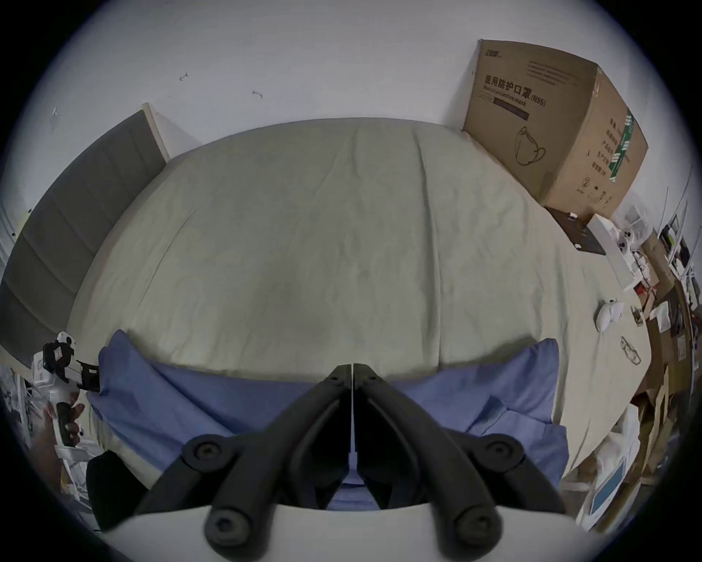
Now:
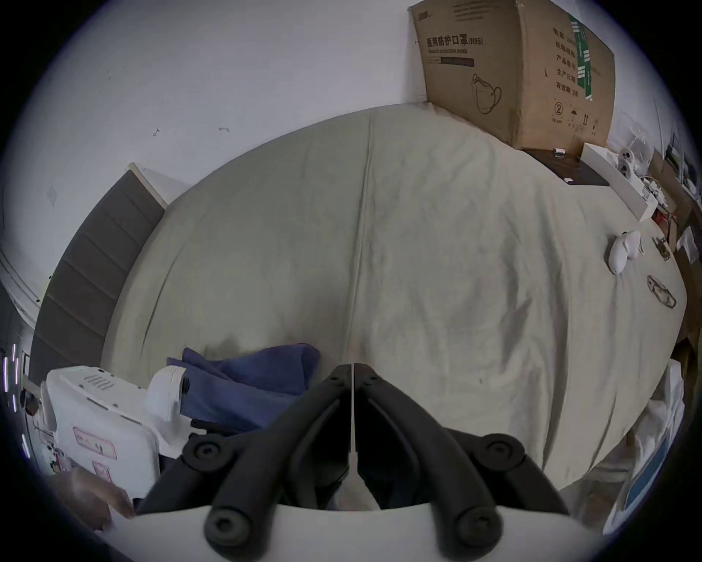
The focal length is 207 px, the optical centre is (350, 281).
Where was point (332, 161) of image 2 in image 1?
[386, 167]
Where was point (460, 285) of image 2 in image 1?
[507, 323]
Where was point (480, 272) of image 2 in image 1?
[519, 315]
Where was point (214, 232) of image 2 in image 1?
[242, 204]
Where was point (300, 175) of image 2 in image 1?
[351, 171]
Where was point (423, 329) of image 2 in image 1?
[483, 355]
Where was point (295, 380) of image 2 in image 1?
hidden
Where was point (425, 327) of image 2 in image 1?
[484, 354]
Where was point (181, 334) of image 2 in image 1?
[194, 323]
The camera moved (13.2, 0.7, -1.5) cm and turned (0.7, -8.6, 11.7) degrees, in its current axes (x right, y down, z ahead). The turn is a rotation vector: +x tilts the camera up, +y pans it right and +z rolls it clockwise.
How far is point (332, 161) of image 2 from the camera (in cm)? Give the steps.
In image 1: (386, 167)
Lens distortion: too large to triangulate
Estimated depth ~ 43.4 cm
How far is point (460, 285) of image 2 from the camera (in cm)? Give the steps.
In image 1: (507, 323)
Lens distortion: too large to triangulate
Estimated depth ~ 20.7 cm
